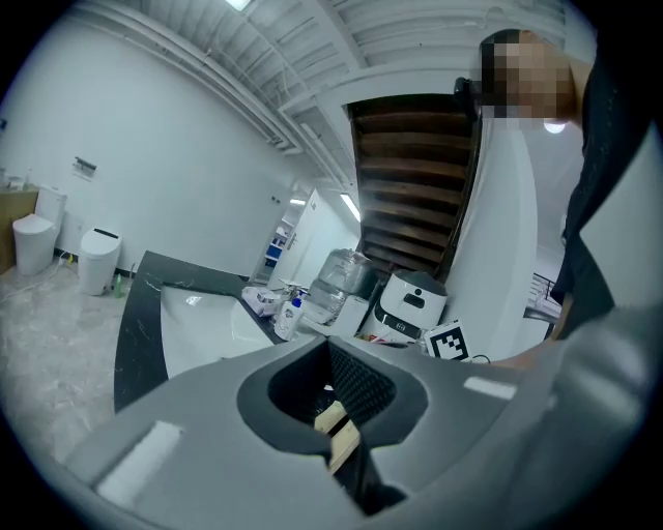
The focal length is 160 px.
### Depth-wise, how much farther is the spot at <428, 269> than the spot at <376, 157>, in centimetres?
The spot at <428, 269> is 51 cm farther back.

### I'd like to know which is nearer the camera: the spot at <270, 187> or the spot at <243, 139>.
The spot at <243, 139>, it seems.

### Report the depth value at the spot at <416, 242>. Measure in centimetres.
About 210 cm from the camera.

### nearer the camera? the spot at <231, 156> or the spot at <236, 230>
the spot at <231, 156>

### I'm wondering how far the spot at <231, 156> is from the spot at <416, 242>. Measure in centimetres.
Looks like 289 cm.

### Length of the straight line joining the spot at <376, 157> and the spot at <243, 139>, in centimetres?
Roughly 184 cm.

